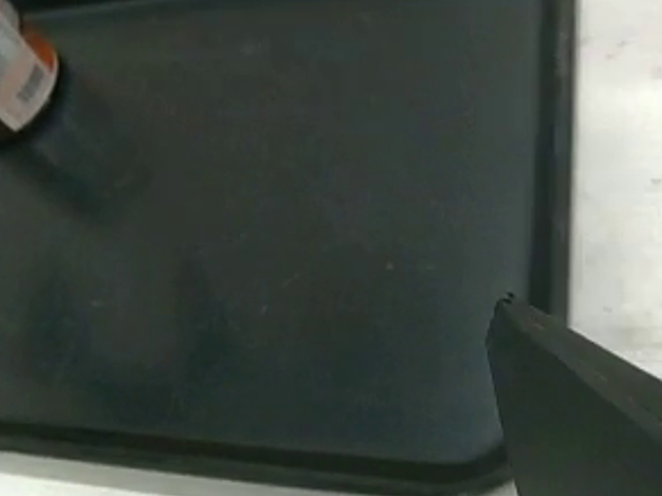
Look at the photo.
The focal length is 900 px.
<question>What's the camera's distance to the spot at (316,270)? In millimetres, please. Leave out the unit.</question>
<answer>338</answer>
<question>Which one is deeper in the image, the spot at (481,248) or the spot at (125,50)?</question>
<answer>spot at (125,50)</answer>
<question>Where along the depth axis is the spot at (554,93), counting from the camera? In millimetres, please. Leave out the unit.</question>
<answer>324</answer>
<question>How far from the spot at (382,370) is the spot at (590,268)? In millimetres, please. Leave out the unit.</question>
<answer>78</answer>
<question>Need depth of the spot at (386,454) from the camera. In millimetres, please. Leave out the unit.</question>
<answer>301</answer>
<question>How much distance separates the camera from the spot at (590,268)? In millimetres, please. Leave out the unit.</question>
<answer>306</answer>
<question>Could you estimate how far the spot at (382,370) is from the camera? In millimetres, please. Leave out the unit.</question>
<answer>314</answer>
